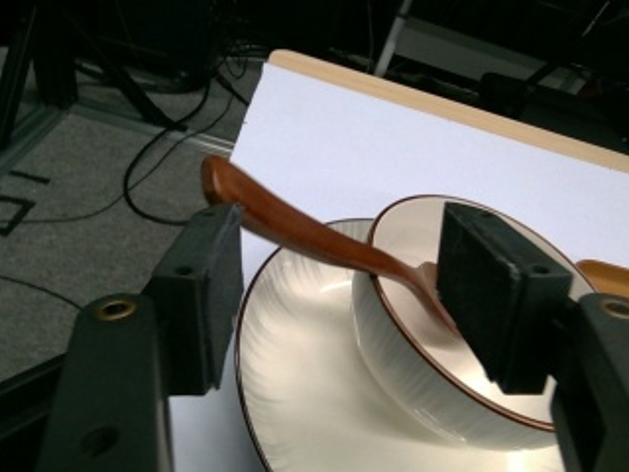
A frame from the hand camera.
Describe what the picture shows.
A black robotic gripper is positioned over a white bowl with a brown rim that sits on a matching plate, with a wooden spoon resting in the bowl, on a white table with a wooden edge above a grey carpet with cables.
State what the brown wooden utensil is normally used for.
Eating or stirring food
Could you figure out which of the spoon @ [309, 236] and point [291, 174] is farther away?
point [291, 174]
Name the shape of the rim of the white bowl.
Round
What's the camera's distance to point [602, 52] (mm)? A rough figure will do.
1108
